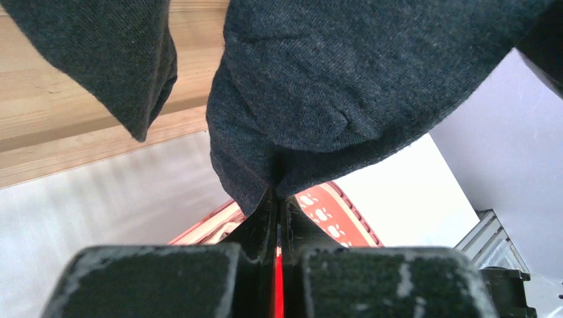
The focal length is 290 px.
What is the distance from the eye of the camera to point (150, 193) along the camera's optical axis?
0.372 meters

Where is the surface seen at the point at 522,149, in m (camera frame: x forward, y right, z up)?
(0.621, 0.526, 0.024)

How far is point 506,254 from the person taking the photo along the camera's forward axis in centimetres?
67.0

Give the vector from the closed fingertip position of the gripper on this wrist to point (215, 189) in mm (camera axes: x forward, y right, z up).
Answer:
(263, -96, -24)

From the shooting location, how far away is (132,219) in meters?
0.351

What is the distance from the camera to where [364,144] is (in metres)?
0.100

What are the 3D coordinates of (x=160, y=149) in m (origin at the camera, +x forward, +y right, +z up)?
(0.398, -0.171, 0.015)

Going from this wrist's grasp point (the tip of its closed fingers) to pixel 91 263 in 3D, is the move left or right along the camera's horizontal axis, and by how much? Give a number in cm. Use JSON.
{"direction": "left", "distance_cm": 2.1}

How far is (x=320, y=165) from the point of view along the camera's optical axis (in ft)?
0.361

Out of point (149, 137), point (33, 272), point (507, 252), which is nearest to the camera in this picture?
point (33, 272)

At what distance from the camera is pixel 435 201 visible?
624mm

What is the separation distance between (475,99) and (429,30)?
0.716 m

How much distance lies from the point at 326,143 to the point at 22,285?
0.361 metres

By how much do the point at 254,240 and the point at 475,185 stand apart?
81.2cm

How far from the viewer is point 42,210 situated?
315mm

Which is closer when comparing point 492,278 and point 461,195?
point 492,278

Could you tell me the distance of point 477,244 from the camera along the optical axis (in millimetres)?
635

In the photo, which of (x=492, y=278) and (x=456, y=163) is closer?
(x=492, y=278)

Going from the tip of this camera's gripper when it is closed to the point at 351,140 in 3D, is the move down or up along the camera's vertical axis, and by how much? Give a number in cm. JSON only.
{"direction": "up", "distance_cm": 2.4}

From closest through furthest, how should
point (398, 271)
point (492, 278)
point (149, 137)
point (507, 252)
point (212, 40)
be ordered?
point (398, 271), point (149, 137), point (492, 278), point (212, 40), point (507, 252)

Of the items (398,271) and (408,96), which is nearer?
(398,271)

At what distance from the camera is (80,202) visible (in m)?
0.334

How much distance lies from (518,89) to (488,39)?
682mm

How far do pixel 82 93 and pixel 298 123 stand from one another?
0.394 metres

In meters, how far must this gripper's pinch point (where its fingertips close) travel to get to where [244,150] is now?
0.038

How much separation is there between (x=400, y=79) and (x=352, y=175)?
470 millimetres

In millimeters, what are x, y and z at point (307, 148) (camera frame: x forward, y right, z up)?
(102, 9, 4)
